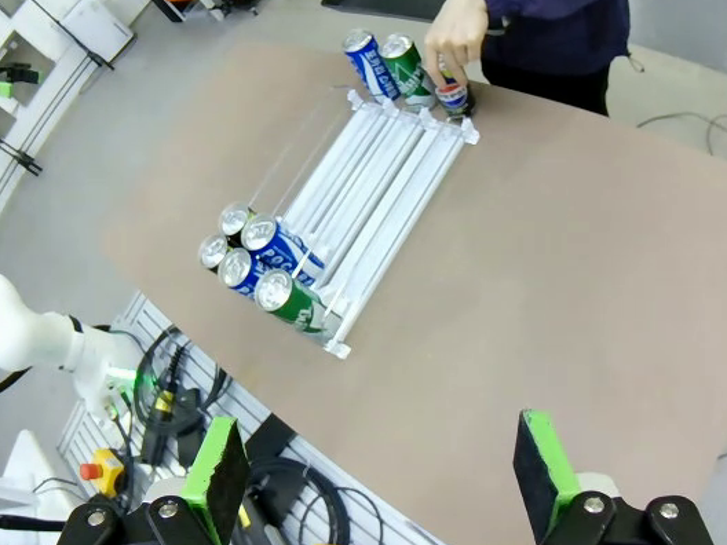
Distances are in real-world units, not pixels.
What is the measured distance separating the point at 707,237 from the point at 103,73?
4.414m

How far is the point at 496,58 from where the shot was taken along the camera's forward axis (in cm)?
91.4

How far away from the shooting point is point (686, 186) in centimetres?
54.8

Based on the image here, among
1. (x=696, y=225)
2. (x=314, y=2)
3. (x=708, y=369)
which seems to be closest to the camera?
(x=708, y=369)

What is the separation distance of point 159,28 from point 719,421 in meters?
4.256

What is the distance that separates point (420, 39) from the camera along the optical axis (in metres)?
2.099

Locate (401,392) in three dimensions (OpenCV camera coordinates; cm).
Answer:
(4.7, 15.1, 61.5)

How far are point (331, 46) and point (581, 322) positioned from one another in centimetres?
225.5

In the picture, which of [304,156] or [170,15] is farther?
[170,15]

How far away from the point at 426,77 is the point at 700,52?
62.68 inches

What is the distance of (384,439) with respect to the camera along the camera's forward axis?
0.601 meters

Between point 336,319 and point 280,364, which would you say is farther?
point 280,364

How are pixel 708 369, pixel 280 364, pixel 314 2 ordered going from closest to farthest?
pixel 708 369 → pixel 280 364 → pixel 314 2

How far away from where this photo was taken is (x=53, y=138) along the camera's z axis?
363.7 centimetres

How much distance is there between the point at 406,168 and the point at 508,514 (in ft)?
1.627

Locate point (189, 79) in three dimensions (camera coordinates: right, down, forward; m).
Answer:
(-1.119, -1.219, 2.888)

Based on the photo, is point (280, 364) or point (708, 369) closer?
point (708, 369)

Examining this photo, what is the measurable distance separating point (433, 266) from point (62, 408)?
8.203 ft

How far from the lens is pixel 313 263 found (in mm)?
699

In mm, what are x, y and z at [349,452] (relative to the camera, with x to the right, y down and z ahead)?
(-20, 230, 614)

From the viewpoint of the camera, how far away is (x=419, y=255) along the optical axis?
2.215 feet

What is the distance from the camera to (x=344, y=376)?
2.153 feet

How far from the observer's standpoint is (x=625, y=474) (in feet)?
1.530
